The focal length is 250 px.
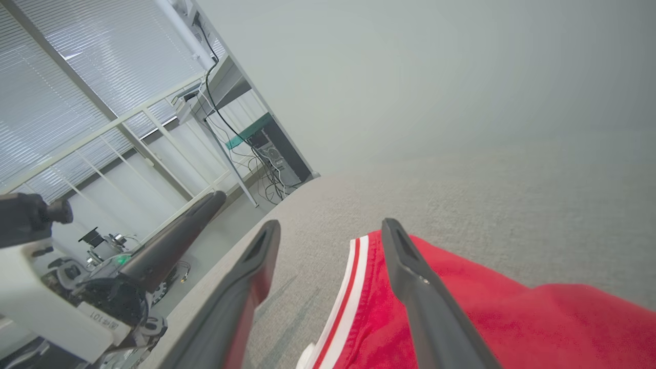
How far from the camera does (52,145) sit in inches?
68.17

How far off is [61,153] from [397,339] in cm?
259.8

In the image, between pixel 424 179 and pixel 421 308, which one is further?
pixel 424 179

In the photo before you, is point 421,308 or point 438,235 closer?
point 421,308

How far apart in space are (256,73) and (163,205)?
1.870 metres

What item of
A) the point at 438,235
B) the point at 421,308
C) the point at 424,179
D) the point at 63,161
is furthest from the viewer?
the point at 63,161

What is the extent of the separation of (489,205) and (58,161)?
264.1 centimetres

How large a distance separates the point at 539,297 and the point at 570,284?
19 mm

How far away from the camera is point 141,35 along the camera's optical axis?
6.341ft

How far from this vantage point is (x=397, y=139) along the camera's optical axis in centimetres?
63.3

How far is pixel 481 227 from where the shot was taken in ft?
0.665

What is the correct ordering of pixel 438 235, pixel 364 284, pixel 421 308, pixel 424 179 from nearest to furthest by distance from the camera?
pixel 421 308, pixel 364 284, pixel 438 235, pixel 424 179

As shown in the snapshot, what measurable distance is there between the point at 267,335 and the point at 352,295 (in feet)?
0.388

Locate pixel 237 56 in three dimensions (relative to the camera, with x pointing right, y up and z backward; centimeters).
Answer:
(-30.0, 49.1, -82.8)

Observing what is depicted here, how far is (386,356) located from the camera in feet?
0.454

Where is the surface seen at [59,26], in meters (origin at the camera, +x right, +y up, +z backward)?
(-1.886, 1.248, -1.643)

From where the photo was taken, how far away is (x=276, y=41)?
681 millimetres

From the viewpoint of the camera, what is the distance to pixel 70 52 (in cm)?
171.1

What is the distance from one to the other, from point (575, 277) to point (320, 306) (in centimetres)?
18.2

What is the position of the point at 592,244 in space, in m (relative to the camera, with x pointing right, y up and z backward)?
(0.159, -0.024, -0.145)

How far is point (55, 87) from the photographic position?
1694mm

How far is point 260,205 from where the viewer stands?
6.523 ft
